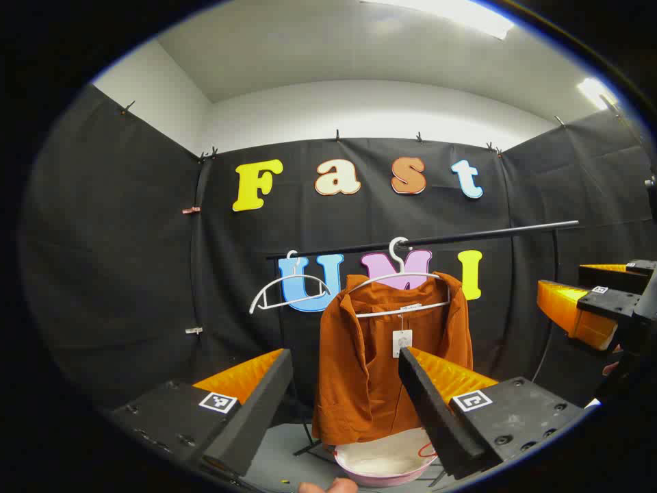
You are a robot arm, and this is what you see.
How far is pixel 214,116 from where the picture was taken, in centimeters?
That's 159.0 centimeters.
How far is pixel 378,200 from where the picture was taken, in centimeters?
About 103.1 centimeters from the camera.
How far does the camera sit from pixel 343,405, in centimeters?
Approximately 42.0 centimeters.
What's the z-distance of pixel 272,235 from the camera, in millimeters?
Maybe 1052 millimeters.
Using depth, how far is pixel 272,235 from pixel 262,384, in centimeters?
Estimated: 99.8 centimeters.
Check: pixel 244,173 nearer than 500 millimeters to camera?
no
